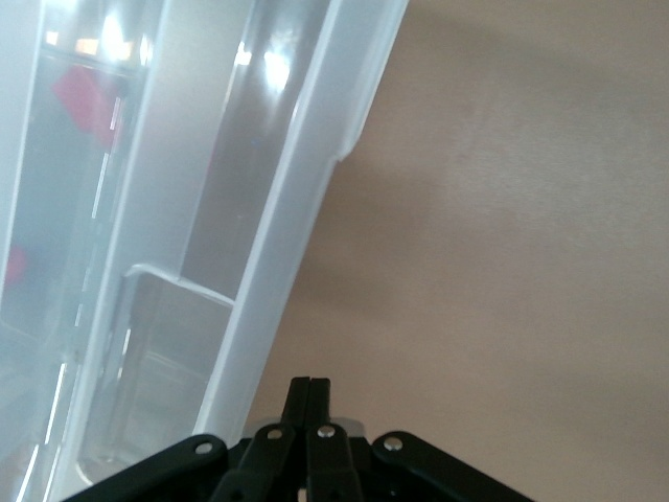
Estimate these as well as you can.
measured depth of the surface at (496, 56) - 257 millimetres.
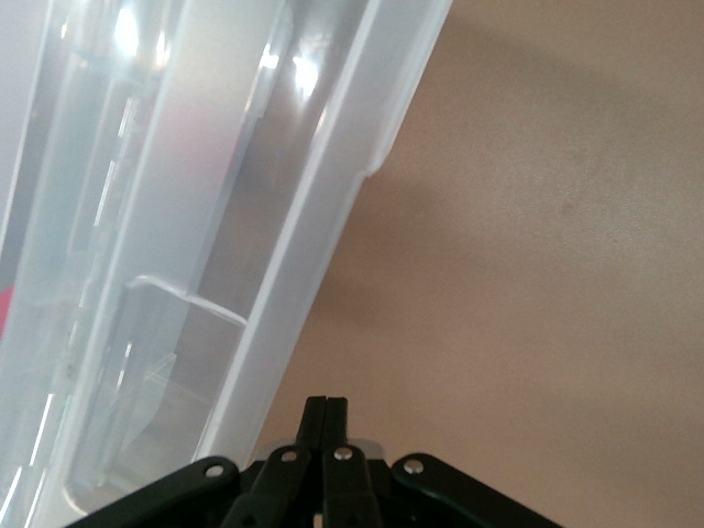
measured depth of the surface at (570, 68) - 253 millimetres.
